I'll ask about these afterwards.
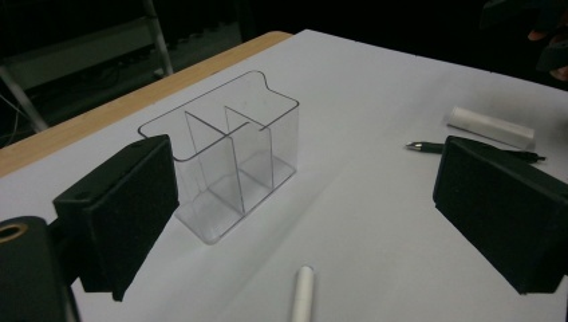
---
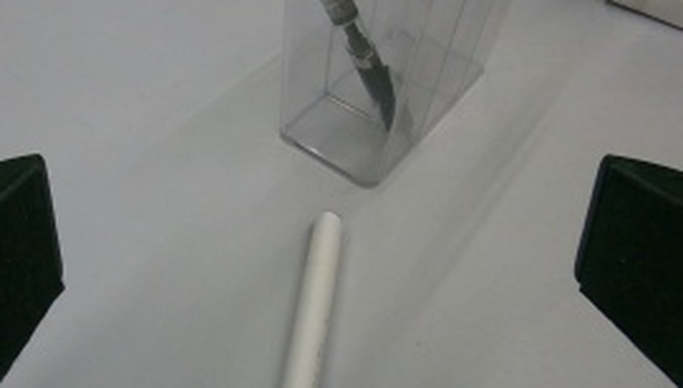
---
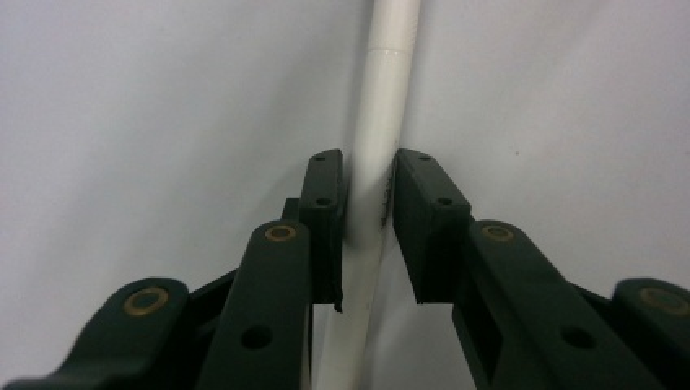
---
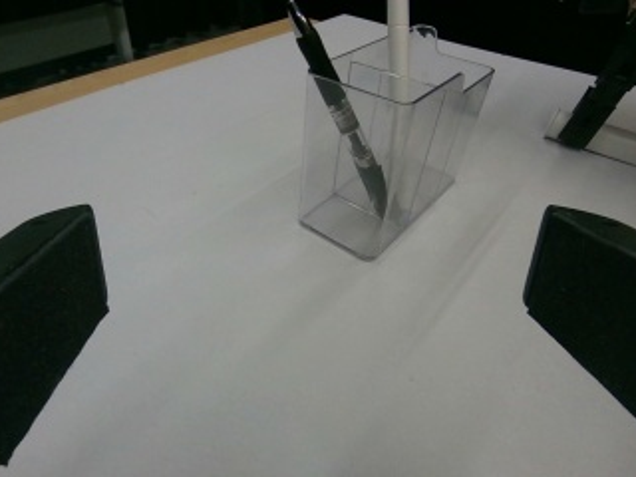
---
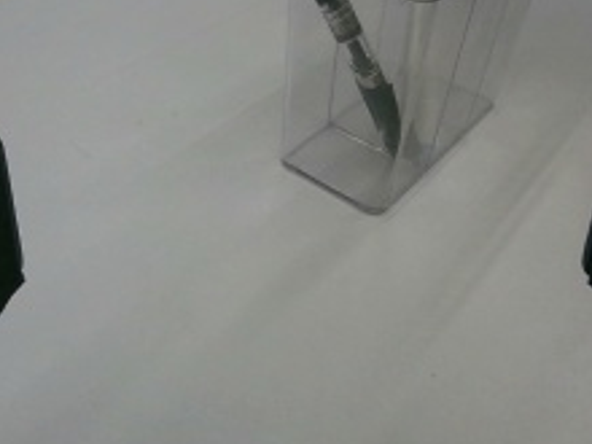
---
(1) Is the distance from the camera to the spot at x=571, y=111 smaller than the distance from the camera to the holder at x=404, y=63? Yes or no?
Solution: no
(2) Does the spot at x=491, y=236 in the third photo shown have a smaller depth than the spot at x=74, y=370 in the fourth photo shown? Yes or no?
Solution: yes
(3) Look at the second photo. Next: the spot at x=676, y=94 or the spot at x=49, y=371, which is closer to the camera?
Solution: the spot at x=49, y=371
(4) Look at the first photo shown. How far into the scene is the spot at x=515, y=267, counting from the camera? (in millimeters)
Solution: about 71 mm
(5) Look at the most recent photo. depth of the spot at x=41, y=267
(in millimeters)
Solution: about 235 mm
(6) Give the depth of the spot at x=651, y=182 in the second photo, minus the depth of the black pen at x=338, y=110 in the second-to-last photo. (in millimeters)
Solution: -143 mm
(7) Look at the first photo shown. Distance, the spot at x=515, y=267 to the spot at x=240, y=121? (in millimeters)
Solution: about 239 mm
